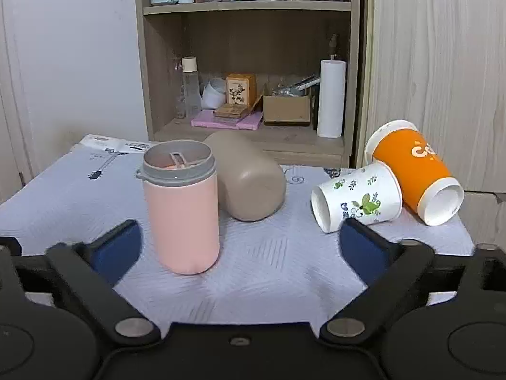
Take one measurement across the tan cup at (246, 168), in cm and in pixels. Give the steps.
Real span ≈ 10.8 cm
Edges: (238, 132), (259, 220)
Span in the image = √((259 − 238)² + (220 − 132)²) = 90 px
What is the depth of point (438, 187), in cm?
34.3
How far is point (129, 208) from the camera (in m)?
0.41
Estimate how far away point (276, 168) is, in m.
0.38
